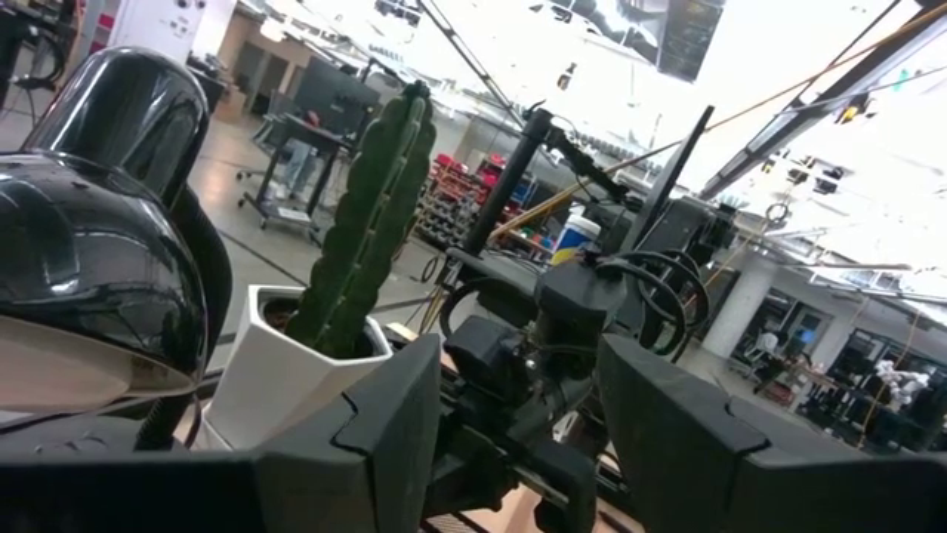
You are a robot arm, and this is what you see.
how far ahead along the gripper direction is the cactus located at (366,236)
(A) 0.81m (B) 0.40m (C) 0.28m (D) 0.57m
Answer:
C
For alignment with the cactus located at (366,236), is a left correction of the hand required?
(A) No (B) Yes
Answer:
B
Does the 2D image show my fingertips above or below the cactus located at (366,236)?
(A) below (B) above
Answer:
A
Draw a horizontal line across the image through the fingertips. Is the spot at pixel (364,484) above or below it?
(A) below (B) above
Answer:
A
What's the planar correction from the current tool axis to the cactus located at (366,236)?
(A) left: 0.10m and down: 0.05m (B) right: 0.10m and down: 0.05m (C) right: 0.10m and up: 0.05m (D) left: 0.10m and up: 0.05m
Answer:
A
